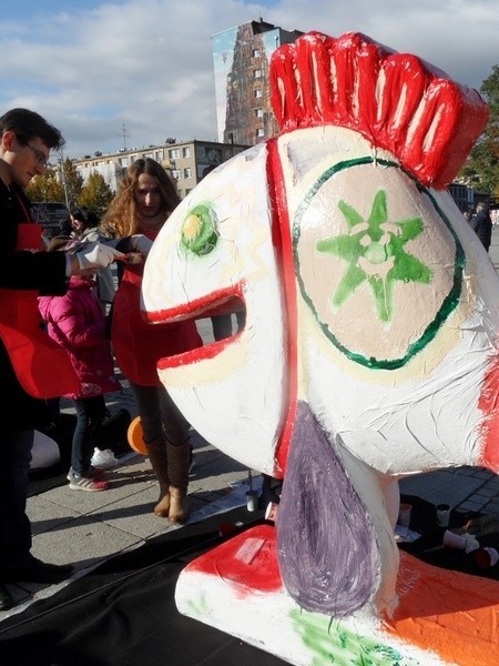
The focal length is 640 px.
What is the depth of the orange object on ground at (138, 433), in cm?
384.2
